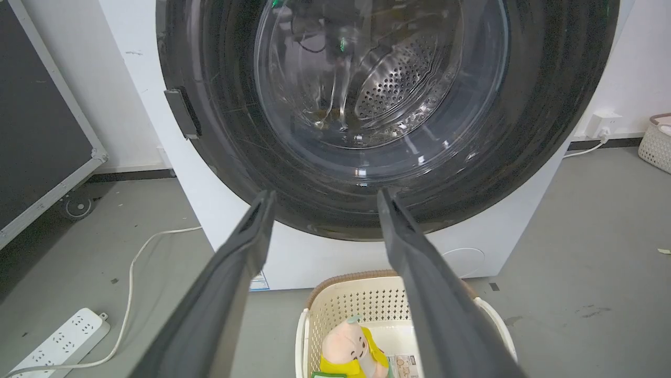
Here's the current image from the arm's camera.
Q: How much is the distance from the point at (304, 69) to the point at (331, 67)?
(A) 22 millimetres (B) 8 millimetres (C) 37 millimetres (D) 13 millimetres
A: (C)
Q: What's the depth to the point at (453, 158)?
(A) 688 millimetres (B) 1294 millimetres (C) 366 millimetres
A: (C)
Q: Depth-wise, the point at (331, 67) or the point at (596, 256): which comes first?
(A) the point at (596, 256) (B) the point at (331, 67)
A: (B)
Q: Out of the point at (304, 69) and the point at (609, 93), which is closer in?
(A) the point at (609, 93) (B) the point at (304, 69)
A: (B)
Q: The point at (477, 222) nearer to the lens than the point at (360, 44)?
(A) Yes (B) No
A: (B)
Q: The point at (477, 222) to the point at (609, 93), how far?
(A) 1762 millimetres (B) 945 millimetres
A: (B)
